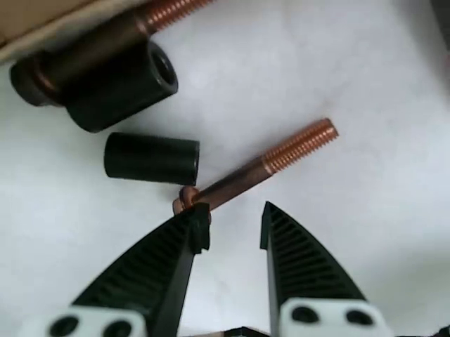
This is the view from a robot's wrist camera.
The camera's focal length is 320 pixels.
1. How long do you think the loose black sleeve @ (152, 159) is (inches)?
about 1.4in
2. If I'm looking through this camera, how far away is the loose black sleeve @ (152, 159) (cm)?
about 12.2cm
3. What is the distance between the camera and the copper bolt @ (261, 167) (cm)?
about 13.5cm
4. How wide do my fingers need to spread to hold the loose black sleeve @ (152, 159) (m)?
about 0.019m
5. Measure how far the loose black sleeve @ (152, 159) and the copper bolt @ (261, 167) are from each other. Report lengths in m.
about 0.046m
